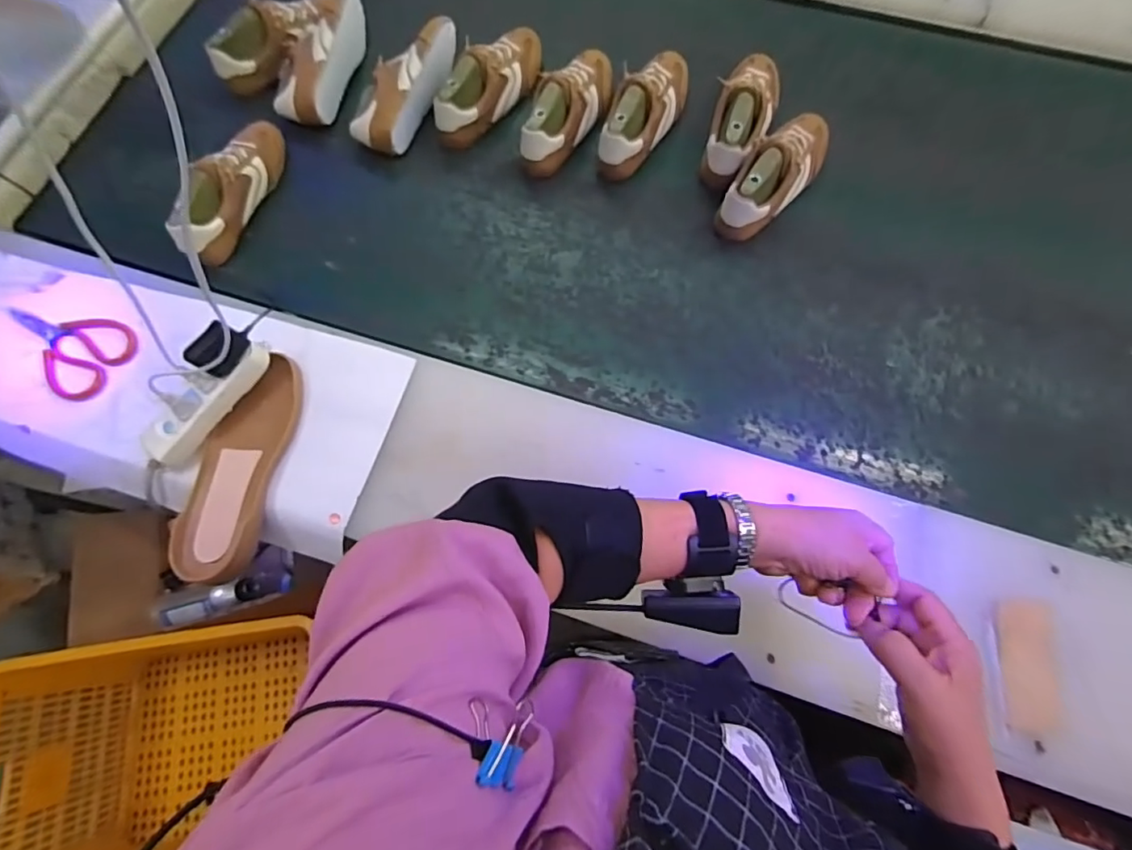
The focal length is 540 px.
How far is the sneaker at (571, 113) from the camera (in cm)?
84.2
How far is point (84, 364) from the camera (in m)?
0.690
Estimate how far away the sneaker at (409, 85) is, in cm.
85.7
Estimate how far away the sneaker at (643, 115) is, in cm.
83.5
